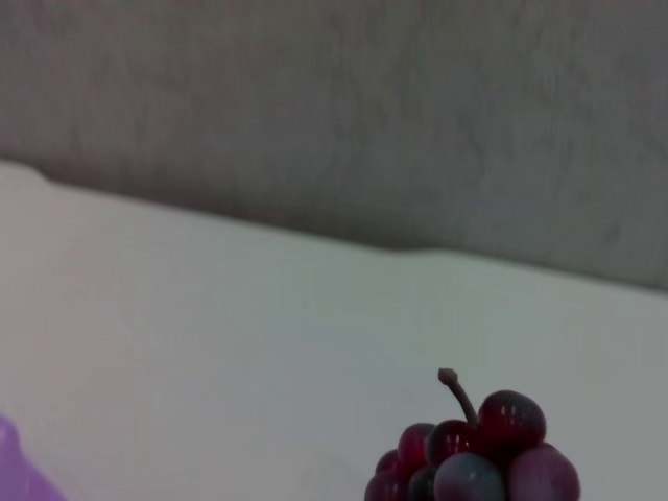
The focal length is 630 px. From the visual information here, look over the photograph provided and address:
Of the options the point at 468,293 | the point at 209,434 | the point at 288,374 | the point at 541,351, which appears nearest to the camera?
the point at 209,434

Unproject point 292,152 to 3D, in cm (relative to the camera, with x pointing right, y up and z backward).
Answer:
(-4.3, 8.8, -56.1)

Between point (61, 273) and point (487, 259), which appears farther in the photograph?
point (487, 259)

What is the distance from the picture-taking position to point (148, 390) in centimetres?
36.8

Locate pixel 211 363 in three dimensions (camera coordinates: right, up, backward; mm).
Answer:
(-81, -70, -396)

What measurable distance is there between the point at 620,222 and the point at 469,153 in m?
0.132

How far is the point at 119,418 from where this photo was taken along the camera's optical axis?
1.136ft

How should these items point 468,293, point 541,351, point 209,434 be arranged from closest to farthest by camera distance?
point 209,434
point 541,351
point 468,293

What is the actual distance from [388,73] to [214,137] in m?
0.173

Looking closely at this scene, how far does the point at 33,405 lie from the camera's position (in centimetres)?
34.7

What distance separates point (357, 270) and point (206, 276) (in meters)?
0.122

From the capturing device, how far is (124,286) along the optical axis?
46.5 cm

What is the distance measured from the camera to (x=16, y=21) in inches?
22.74

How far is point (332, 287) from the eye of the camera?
494 mm

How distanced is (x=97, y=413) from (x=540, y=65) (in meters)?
0.378

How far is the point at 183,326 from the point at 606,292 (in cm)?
34.4

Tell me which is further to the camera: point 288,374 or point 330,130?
point 330,130

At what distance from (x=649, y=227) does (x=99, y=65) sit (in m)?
0.489

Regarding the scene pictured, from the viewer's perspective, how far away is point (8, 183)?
0.601 meters

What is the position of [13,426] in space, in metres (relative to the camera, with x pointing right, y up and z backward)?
(-0.171, -0.091, -0.332)

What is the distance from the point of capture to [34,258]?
1.598ft

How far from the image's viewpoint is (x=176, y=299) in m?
0.457

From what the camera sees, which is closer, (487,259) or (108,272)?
(108,272)
